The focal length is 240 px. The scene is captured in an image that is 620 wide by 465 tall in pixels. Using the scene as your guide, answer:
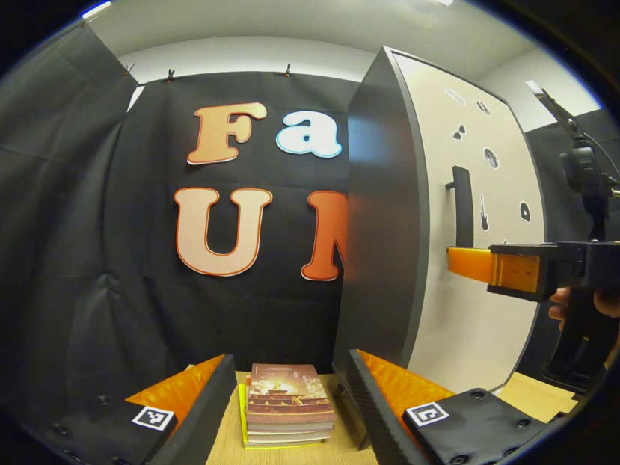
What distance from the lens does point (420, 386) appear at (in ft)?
0.283

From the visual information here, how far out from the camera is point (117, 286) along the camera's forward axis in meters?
0.583

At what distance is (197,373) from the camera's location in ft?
0.334

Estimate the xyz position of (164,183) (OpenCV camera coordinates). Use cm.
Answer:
(-48.4, -19.9, 68.9)

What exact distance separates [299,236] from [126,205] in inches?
24.27

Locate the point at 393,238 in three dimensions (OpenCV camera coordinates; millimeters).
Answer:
(135, 10, 367)

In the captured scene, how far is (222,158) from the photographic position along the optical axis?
0.736m

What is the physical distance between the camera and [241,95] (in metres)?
0.783

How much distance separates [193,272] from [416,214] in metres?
0.658

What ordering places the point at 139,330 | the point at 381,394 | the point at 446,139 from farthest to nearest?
1. the point at 139,330
2. the point at 446,139
3. the point at 381,394

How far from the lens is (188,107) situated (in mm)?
733

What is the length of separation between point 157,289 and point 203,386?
722 mm

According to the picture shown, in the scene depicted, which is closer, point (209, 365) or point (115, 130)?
point (209, 365)

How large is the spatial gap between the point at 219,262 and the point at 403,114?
2.160 feet

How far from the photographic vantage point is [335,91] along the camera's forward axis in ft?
2.824

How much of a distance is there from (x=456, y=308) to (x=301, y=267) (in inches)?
20.71

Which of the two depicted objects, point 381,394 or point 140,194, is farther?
point 140,194

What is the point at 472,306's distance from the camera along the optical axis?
0.278 m

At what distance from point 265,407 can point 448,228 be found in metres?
0.490

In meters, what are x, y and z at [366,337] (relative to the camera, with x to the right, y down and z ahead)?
(0.113, 0.224, 0.406)

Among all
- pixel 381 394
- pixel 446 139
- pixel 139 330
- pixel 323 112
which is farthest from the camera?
pixel 323 112

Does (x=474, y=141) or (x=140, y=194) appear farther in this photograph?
(x=140, y=194)

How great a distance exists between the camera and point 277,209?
0.746 m
